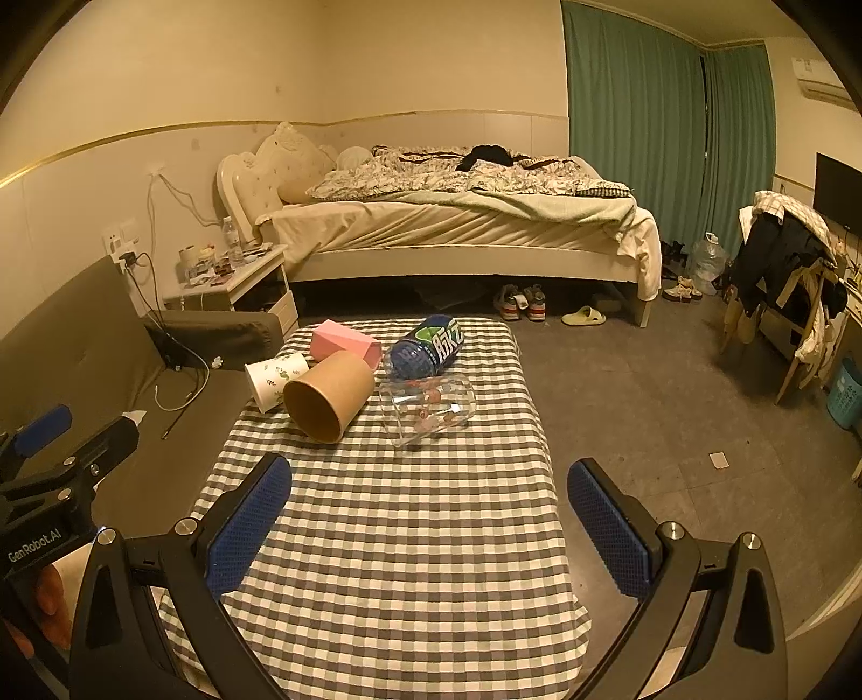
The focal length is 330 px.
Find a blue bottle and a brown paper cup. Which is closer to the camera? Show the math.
Blue bottle: at (429, 348), depth ≈ 42.2 cm
Brown paper cup: at (351, 385), depth ≈ 36.9 cm
Compare the depths: 36.9 < 42.2
Closer: brown paper cup
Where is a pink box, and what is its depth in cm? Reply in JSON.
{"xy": [330, 336], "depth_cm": 46.1}
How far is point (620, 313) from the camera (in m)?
1.613
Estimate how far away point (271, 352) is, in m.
0.835
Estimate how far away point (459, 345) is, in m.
0.471
